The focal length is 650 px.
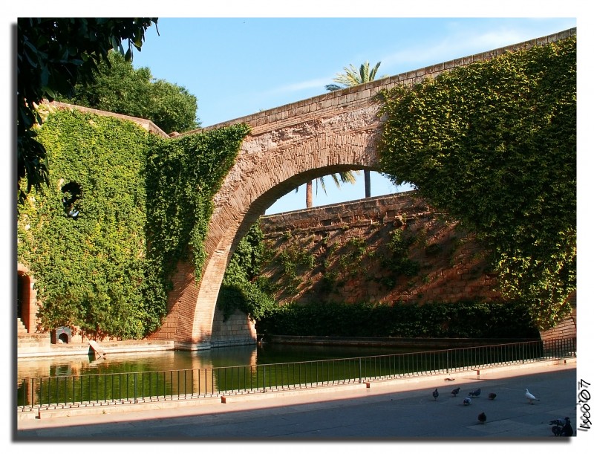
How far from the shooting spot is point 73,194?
17812mm

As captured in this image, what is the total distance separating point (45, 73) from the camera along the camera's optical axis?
5445 millimetres

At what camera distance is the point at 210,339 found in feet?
56.0

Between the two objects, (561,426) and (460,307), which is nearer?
(561,426)

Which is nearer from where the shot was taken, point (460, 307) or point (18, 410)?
point (18, 410)

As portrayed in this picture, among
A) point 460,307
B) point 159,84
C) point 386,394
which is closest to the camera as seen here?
point 386,394

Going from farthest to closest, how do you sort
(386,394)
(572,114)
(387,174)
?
(387,174), (572,114), (386,394)

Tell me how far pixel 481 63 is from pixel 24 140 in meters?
8.69

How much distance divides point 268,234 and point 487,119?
1092 cm

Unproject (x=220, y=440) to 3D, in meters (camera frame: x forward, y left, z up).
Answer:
(5.66, 0.66, -1.86)

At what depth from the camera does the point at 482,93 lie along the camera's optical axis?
38.6 feet

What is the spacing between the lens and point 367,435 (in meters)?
5.81

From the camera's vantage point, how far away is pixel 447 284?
16.8 meters

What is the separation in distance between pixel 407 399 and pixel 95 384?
5.54 m

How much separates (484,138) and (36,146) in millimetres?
8149

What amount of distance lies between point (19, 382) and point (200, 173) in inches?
274

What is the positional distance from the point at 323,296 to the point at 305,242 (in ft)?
6.12

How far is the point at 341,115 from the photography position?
13.6 metres

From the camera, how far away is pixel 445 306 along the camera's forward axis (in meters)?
16.2

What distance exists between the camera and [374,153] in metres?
13.0

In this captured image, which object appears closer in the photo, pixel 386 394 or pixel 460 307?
pixel 386 394

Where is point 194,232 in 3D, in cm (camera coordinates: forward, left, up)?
(1625, 255, -13)

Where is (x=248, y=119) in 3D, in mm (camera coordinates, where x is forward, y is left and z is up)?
(15367, 1151, 2547)
